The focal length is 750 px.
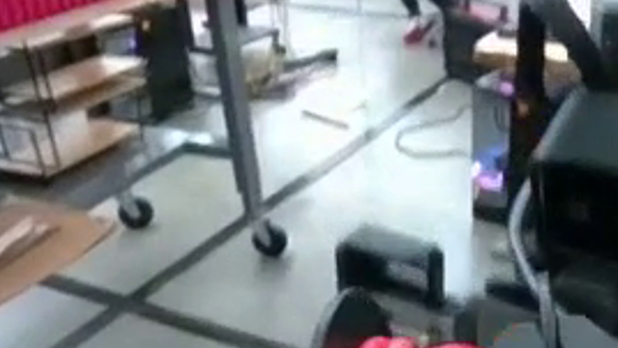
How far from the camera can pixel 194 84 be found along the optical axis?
4242 millimetres

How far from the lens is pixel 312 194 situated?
322.3 centimetres

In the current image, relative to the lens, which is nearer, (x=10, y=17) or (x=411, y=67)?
(x=10, y=17)

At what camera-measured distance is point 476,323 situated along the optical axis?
22.8cm

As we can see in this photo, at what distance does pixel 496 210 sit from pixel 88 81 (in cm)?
148.7

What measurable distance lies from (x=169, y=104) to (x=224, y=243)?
1309 mm

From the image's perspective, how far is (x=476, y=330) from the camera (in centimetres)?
22.6

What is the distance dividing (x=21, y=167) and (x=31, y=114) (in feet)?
0.529

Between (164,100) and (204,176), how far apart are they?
0.688 m

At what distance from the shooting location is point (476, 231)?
2802 mm

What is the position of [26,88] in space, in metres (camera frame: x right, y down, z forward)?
(-0.815, -0.247, 2.477)

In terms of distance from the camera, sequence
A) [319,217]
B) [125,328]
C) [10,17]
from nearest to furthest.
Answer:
[10,17]
[125,328]
[319,217]

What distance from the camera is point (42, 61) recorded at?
2.541 m

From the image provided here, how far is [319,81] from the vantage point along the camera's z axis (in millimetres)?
4544

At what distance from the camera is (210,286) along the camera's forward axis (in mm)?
2637

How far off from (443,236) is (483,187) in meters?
0.258

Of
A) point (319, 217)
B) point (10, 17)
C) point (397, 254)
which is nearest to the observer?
point (397, 254)

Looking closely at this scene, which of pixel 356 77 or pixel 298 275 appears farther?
pixel 356 77

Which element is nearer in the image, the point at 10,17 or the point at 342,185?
the point at 10,17

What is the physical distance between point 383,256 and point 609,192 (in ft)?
0.278

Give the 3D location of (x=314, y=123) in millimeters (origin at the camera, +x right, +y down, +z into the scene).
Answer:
(45, -259, 3975)

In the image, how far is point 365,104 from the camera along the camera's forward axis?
164.15 inches

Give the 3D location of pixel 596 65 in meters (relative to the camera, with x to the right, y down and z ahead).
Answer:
(0.103, -0.040, 0.258)
